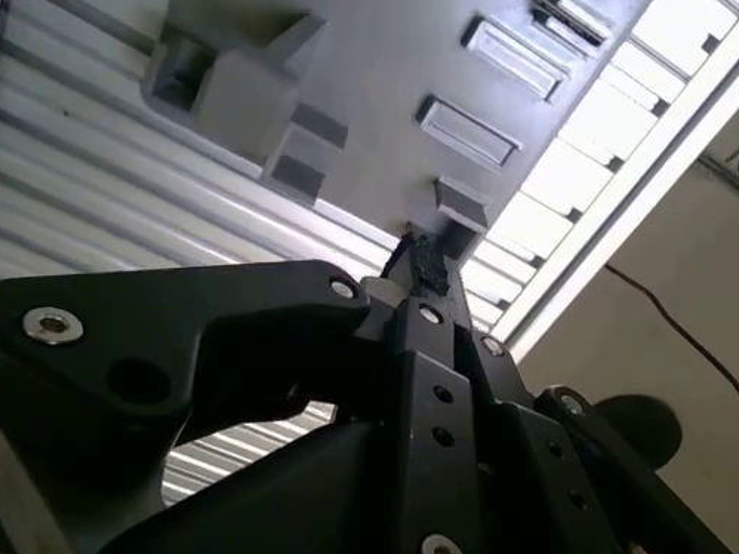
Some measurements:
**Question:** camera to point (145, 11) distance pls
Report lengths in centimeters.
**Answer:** 32

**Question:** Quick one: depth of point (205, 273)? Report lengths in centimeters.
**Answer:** 10

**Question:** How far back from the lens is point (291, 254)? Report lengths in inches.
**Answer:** 15

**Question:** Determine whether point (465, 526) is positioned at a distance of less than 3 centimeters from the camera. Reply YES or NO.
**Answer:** NO

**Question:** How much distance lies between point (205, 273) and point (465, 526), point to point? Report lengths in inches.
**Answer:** 2

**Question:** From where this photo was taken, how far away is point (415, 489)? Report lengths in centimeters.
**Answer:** 7

